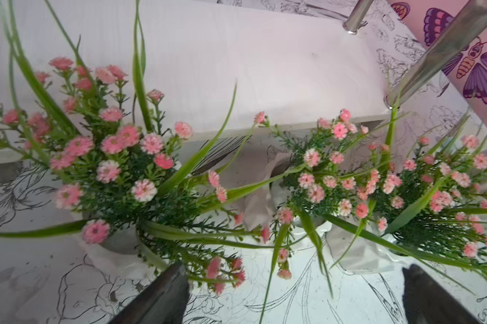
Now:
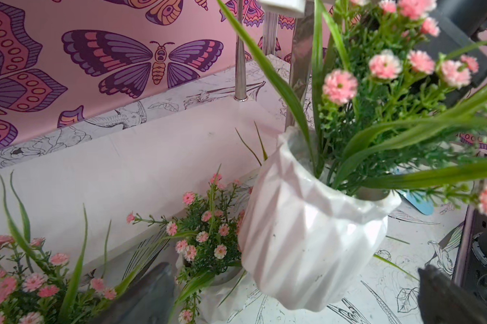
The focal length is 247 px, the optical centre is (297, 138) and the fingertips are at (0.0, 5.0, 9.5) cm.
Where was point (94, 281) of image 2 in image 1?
[210, 174]
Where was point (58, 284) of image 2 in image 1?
[169, 156]
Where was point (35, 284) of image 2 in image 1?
[153, 147]
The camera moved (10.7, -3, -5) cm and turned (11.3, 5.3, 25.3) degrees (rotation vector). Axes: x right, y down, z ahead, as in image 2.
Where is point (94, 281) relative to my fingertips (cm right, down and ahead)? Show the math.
In image 1: (210, 174)
Lens distortion: small
With the camera's turn undone = (210, 174) rotated by (-11.3, -5.3, -25.3) degrees = (215, 270)
Disparity in x = 215 - 94 = 121 px
Pixels from centre = 215 - 297 = -82 px
Depth = (focal length × move right - pixels from centre × move ahead) / disparity = (247 × 10.7 - (-82) × (-5)) / 121 = (2642.9 - 410) / 121 = 2232.9 / 121 = 18.5 cm
Right of the camera ≈ -15.3 cm
Down from the camera ≈ 10.2 cm
Offset = (right, down, depth) - fingertips = (-15.3, 10.2, 18.5) - (0.0, 5.0, 9.5) = (-15.3, 5.2, 9.0) cm
Between the fingers? no
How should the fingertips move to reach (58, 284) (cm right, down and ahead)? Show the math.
In image 1: (169, 156)
Lens distortion: small
With the camera's turn undone = (169, 156) rotated by (-11.3, -5.3, -25.3) degrees = (164, 273)
Disparity in x = 164 - 58 = 106 px
Pixels from centre = 164 - 297 = -133 px
Depth = (focal length × move right - pixels from centre × move ahead) / disparity = (247 × 10.7 - (-133) × (-5)) / 106 = (2642.9 - 665) / 106 = 1977.9 / 106 = 18.7 cm
Right of the camera ≈ -18.2 cm
Down from the camera ≈ 10.5 cm
Offset = (right, down, depth) - fingertips = (-18.2, 10.5, 18.7) - (0.0, 5.0, 9.5) = (-18.2, 5.5, 9.2) cm
Between the fingers? no
